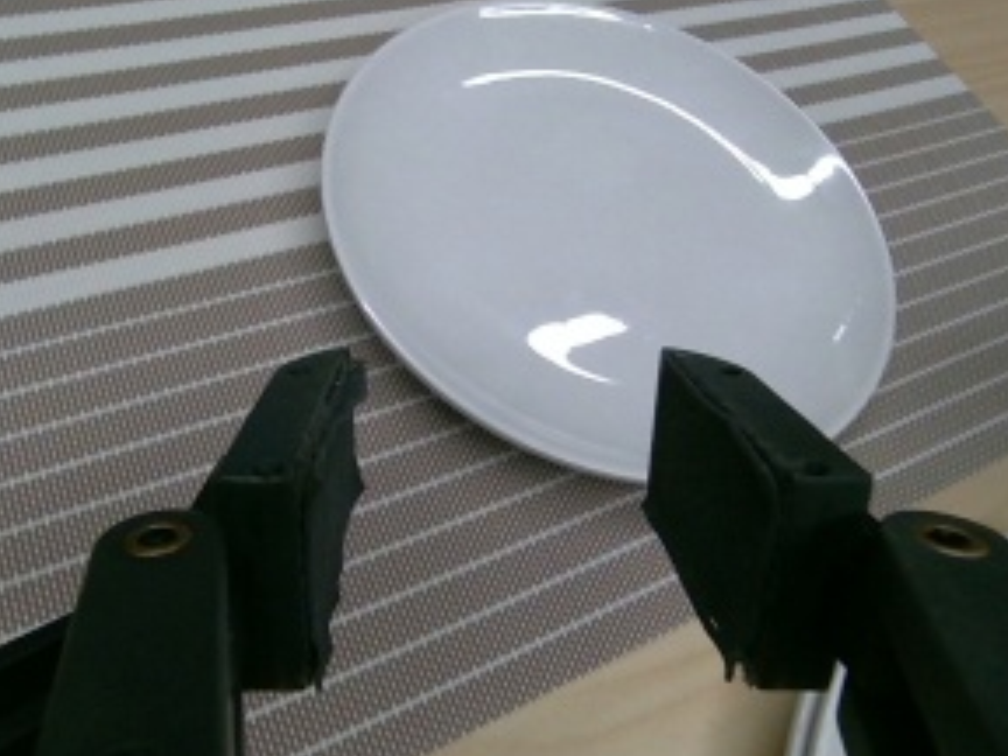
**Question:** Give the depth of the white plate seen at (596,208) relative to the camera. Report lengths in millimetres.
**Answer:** I'd estimate 274 mm.

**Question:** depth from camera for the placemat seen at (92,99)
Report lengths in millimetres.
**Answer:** About 258 mm.

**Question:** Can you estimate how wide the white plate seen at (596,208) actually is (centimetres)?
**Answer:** 19.8 cm

